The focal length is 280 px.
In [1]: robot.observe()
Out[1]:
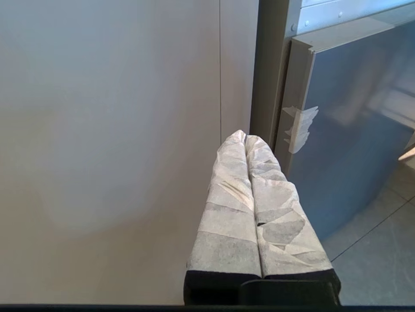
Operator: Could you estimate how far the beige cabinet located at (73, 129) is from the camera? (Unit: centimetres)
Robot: 34.0 centimetres
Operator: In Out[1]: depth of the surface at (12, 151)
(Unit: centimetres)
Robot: 31.8 centimetres
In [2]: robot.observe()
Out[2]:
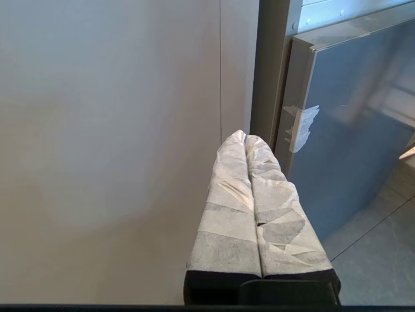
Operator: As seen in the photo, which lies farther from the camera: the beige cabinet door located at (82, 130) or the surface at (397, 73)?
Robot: The surface at (397, 73)
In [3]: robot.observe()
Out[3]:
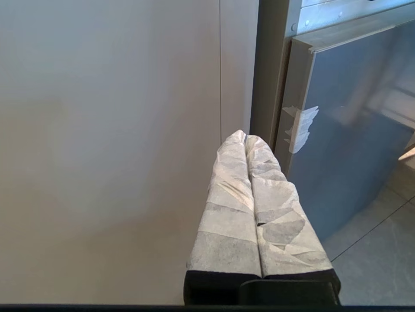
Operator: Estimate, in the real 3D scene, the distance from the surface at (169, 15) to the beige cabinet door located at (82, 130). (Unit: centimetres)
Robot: 17.1 centimetres
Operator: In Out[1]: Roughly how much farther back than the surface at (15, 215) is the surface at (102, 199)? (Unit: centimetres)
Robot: 6.1 centimetres
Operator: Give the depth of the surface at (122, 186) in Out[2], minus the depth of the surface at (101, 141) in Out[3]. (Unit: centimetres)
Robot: 6.3 centimetres
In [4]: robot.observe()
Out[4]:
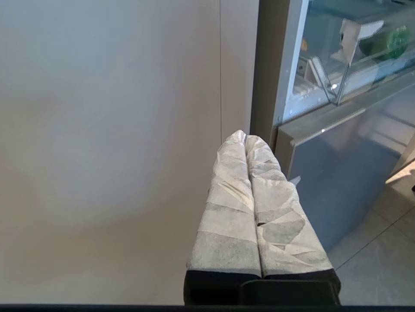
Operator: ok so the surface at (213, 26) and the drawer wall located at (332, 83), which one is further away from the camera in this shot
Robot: The drawer wall located at (332, 83)
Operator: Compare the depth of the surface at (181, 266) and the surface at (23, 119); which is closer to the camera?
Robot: The surface at (23, 119)
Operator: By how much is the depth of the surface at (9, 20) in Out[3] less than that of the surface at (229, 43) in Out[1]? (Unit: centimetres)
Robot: 13.9 centimetres
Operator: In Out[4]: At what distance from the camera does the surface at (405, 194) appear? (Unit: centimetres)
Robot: 139.3 centimetres
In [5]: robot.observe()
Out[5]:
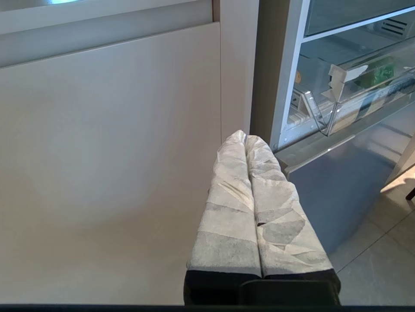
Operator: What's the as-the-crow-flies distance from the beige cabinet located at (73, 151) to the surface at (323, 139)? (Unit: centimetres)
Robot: 51.2 centimetres
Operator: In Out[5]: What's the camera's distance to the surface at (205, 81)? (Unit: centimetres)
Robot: 40.7 centimetres
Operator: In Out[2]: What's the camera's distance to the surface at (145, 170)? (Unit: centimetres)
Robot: 43.8 centimetres
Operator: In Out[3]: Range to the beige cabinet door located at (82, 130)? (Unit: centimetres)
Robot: 34.6 centimetres
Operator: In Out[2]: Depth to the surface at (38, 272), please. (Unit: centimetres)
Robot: 45.0 centimetres
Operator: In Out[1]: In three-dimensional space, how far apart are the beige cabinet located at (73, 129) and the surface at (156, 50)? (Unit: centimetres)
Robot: 13.8 centimetres
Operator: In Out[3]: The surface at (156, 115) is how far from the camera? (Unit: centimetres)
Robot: 39.3 centimetres
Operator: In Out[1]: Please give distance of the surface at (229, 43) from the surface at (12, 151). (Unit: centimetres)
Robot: 30.1 centimetres
